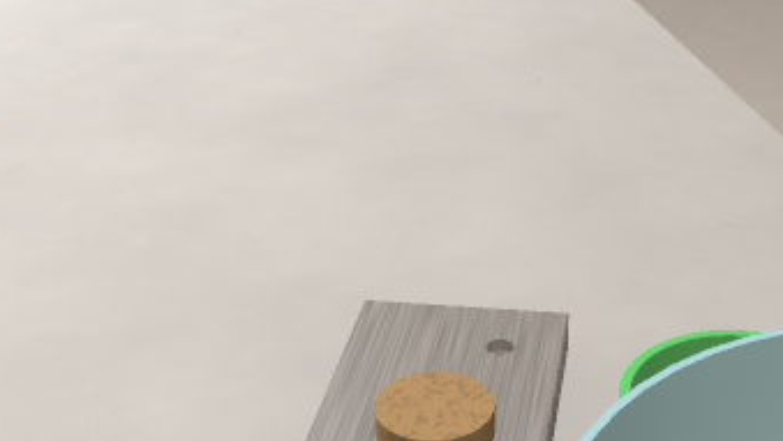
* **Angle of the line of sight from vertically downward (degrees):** 62
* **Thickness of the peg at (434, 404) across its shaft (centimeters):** 2.9
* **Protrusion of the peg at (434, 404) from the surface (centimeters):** 0.8
